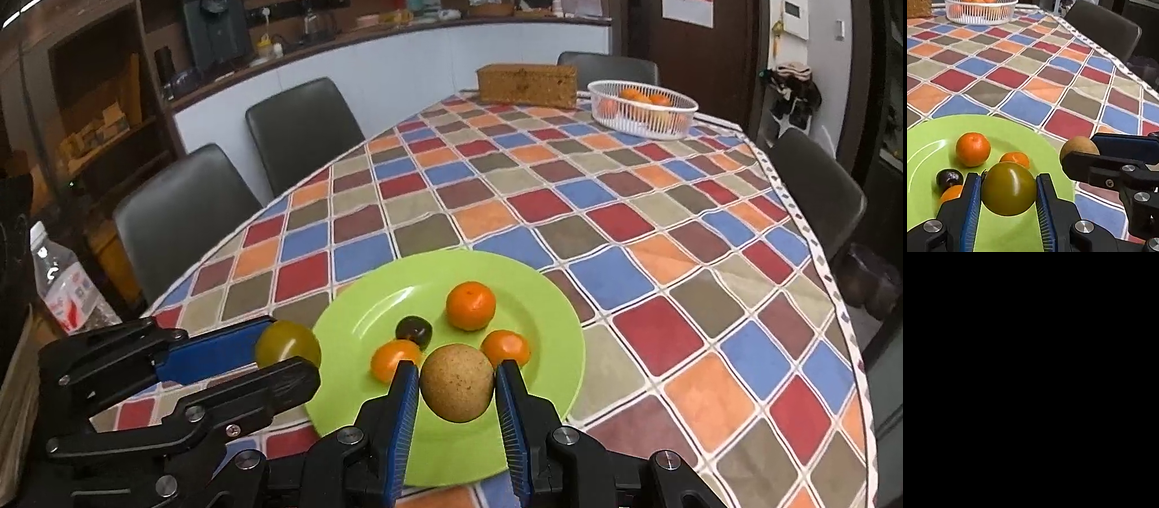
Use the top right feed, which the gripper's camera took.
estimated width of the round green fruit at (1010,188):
26mm
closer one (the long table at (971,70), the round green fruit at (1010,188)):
the round green fruit
